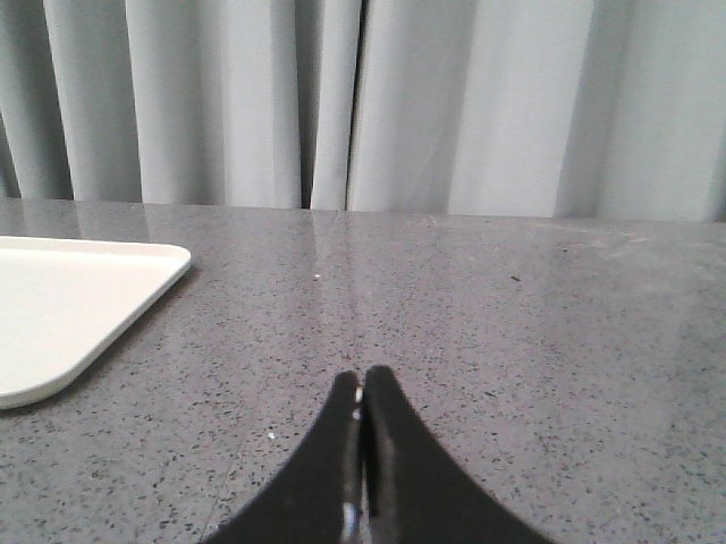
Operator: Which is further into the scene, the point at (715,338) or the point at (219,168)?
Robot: The point at (219,168).
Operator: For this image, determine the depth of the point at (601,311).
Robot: 41cm.
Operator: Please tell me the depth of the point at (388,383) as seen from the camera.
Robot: 11cm.
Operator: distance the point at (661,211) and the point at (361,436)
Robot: 67cm.
